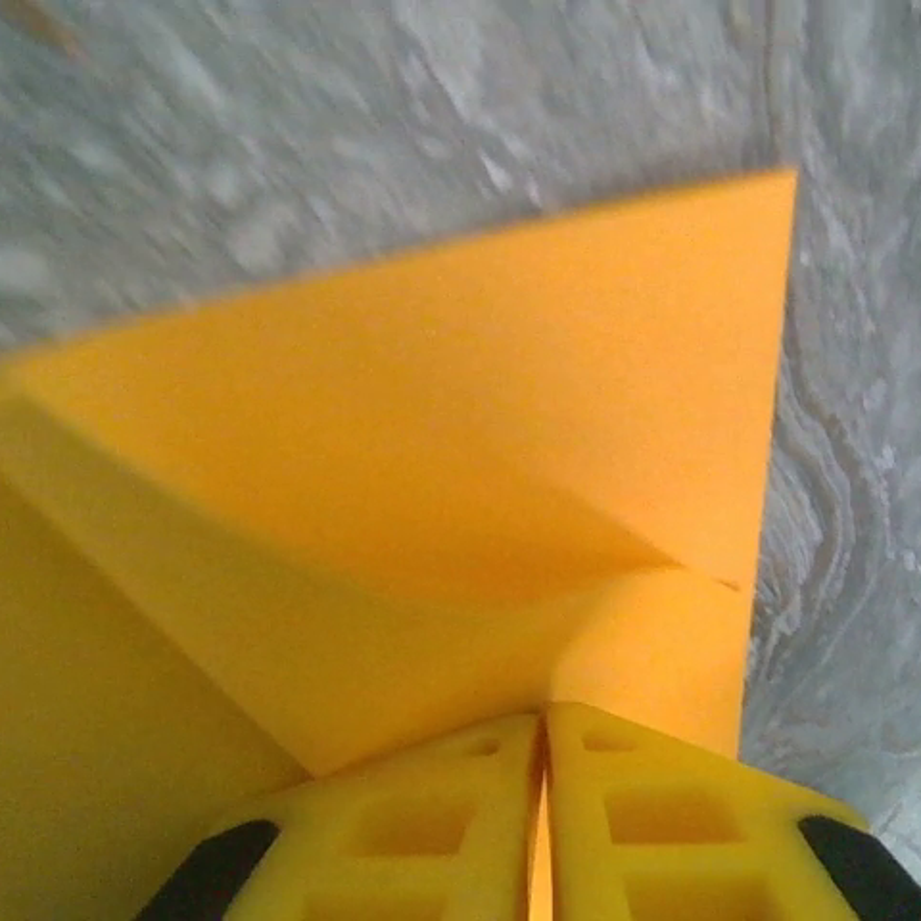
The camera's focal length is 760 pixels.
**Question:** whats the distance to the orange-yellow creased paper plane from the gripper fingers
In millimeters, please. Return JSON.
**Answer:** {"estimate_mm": 45}

